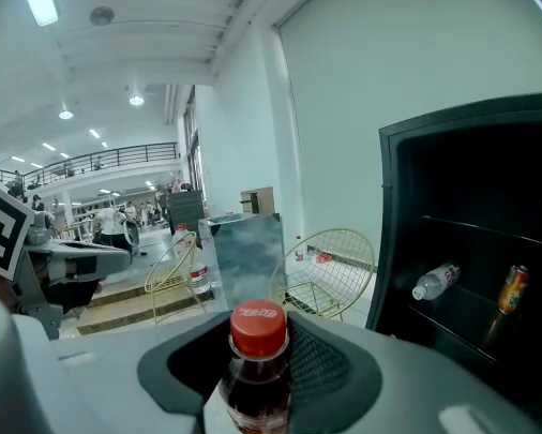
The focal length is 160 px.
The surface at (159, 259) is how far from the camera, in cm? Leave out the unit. 188.8
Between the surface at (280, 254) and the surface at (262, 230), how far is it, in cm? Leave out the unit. 24.7
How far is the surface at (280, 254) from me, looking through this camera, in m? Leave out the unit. 1.214
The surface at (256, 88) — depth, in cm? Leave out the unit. 118.6
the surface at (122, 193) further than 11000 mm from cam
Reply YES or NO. NO
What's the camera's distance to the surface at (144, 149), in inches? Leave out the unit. 210.8
